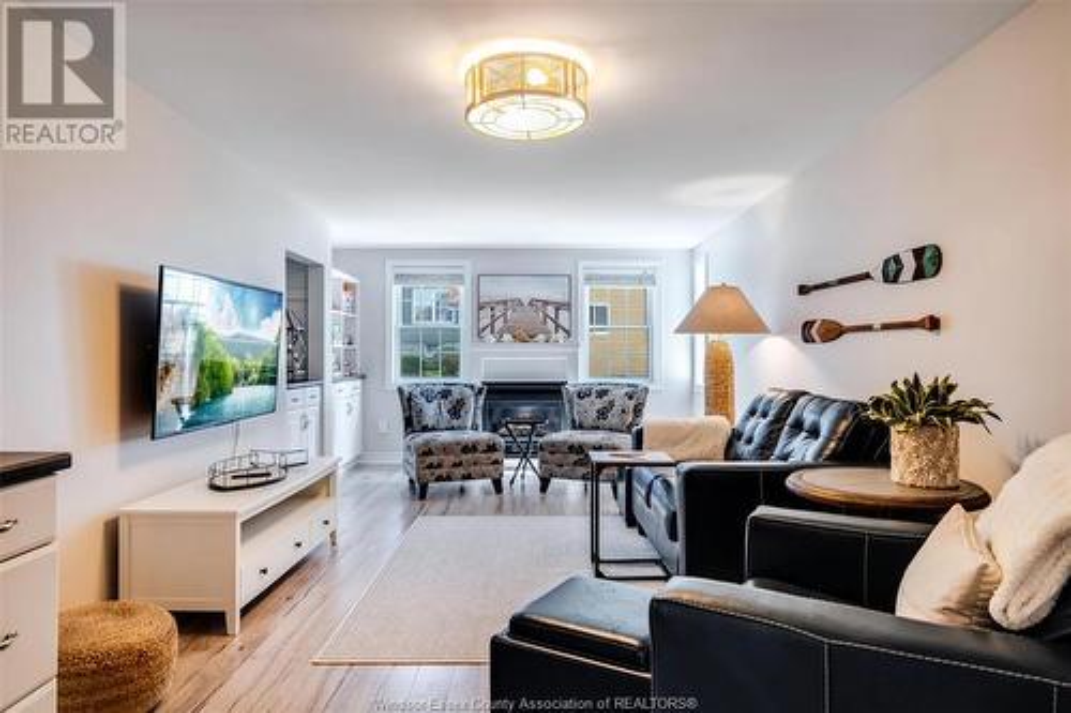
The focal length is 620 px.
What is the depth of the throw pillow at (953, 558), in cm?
129.6
